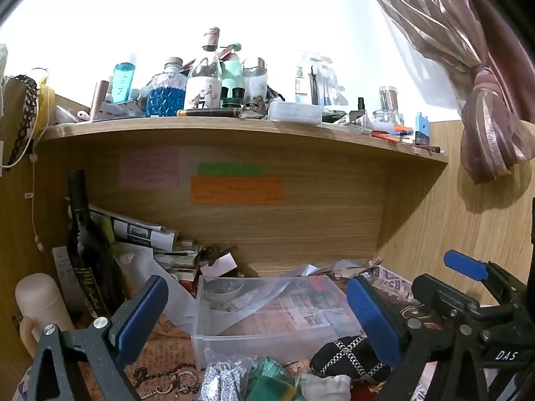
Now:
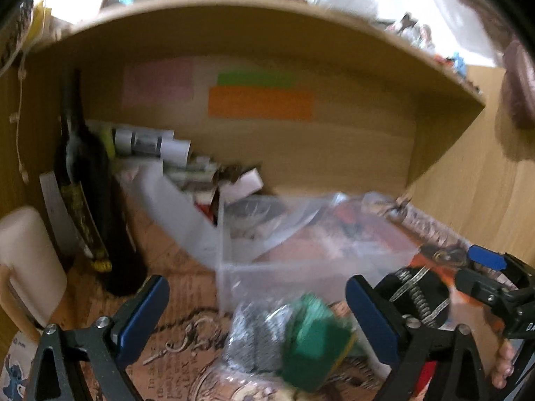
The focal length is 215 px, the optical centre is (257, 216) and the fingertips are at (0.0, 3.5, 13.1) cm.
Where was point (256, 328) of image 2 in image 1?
[220, 379]
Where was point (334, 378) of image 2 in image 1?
out of view
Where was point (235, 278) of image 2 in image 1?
[206, 344]
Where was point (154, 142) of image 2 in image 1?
[145, 232]
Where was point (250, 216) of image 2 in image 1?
[226, 292]
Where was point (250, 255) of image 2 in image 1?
[226, 323]
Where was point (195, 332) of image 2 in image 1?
[178, 381]
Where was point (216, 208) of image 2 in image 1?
[197, 285]
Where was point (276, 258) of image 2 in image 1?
[248, 325]
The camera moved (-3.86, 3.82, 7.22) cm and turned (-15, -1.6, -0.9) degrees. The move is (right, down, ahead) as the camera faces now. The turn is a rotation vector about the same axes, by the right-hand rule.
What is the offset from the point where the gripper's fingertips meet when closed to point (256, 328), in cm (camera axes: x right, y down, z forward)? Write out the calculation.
Match in image 1: (220, 379)
Lens distortion: too large to triangulate
Depth: about 16.3 cm
Right of the camera: about -0.1 cm
Down from the camera: about 9.4 cm
Offset = (right, down, depth) - fingertips = (-0.1, 9.4, 16.3) - (0.0, 3.5, 13.1) = (-0.1, 5.9, 3.2) cm
Is that point where the fingertips would close? no
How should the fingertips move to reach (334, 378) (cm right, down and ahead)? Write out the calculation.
Match in image 1: out of view, so can't triangulate
Depth: about 15.0 cm
Right of the camera: about 7.3 cm
Down from the camera: about 15.2 cm
Offset = (right, down, depth) - fingertips = (7.3, 15.2, 15.0) - (0.0, 3.5, 13.1) = (7.3, 11.7, 1.9) cm
Is that point where the fingertips would close? no
